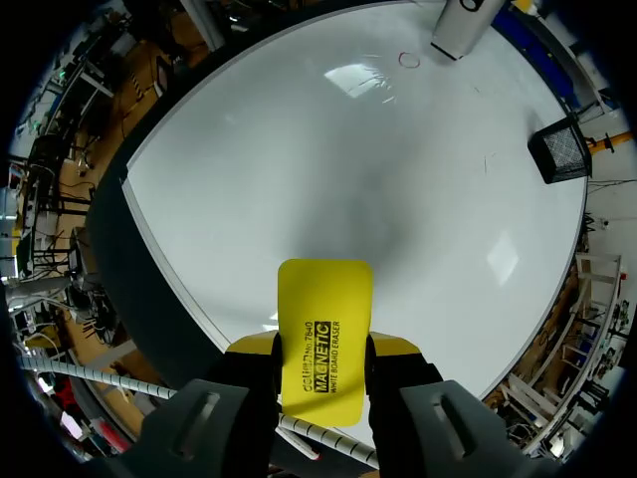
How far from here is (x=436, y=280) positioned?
0.177 meters

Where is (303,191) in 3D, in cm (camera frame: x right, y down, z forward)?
(-1.8, -4.5, 17.7)

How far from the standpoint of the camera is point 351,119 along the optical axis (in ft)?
0.575

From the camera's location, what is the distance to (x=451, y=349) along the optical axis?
0.582 ft

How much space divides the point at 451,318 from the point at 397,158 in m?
0.167

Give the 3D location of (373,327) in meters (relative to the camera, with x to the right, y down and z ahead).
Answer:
(0.046, 0.076, 0.178)

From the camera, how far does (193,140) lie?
17.7 centimetres

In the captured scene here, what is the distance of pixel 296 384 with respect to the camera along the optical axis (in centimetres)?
8.9

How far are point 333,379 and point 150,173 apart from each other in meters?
0.276

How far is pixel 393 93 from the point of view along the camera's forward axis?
6.86 inches

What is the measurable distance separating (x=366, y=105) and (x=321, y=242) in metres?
0.145

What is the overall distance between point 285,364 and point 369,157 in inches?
6.80

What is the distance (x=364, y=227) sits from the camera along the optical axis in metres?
0.177

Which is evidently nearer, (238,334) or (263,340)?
(263,340)

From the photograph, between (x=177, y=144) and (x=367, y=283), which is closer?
(x=367, y=283)

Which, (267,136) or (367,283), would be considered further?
(267,136)

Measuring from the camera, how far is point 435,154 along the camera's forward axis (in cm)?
17.5

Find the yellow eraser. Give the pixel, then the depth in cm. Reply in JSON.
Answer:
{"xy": [324, 334], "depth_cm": 9.2}
